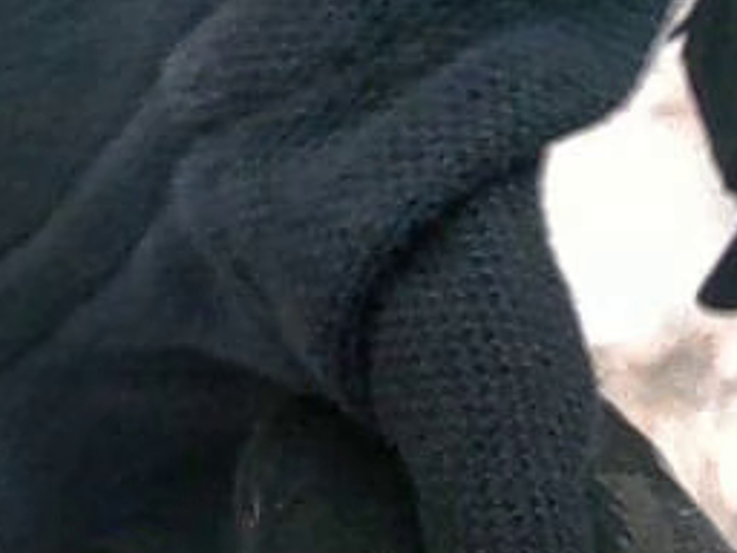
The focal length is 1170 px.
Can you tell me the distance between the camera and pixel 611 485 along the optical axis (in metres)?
0.066

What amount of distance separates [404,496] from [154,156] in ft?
0.093

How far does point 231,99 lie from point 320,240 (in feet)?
0.034

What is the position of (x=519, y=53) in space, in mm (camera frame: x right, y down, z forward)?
(8, -12, 64)

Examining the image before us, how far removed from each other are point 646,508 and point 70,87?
5.1 centimetres

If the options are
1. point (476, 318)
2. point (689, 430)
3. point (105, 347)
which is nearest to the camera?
point (476, 318)

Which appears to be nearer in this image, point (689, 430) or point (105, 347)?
point (105, 347)

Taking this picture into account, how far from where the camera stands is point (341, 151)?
6.3 cm

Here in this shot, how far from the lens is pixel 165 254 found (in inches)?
3.16

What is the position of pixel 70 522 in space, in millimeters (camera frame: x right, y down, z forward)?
(-31, 26, 118)

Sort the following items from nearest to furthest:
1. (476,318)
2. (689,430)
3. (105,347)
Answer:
(476,318)
(105,347)
(689,430)

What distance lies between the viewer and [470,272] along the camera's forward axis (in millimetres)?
61

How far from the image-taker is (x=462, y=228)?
62mm

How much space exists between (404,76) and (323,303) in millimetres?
13

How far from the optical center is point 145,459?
0.106 metres

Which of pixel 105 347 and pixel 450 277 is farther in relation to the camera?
pixel 105 347

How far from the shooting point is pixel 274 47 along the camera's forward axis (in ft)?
0.212

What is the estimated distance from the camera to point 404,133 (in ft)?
0.204

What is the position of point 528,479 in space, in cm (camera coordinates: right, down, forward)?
(0.8, 1.1, 6.1)

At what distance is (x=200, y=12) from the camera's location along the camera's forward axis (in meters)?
0.073
